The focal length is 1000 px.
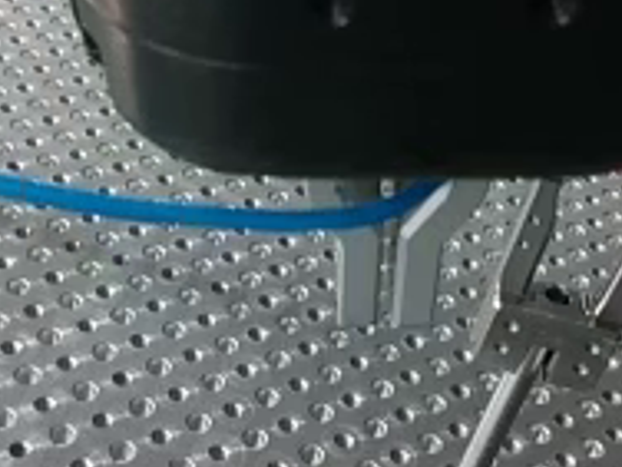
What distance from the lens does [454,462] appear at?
0.353m

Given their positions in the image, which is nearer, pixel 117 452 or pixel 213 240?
pixel 117 452

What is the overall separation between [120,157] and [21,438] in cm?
16.6

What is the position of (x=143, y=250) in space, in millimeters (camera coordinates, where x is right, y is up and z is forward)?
(-68, -7, 408)

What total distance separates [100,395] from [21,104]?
18.2 centimetres

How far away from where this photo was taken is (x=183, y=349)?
14.54 inches

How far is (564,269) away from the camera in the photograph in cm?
45.6

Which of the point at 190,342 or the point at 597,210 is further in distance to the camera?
the point at 597,210

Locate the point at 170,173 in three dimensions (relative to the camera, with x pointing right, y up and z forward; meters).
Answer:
(-0.063, 0.027, 0.451)

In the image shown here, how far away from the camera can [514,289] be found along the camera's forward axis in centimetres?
23.1

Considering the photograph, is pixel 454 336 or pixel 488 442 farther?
pixel 454 336

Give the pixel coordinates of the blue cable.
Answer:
(8, 187)

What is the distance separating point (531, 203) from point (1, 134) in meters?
0.299

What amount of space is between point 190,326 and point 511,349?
0.172 m

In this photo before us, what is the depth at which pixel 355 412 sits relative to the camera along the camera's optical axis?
0.362 meters

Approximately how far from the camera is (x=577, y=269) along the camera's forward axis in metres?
0.458

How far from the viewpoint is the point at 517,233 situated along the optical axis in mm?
224

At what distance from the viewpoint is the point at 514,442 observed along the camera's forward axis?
369 mm

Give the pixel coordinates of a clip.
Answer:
[554,329]
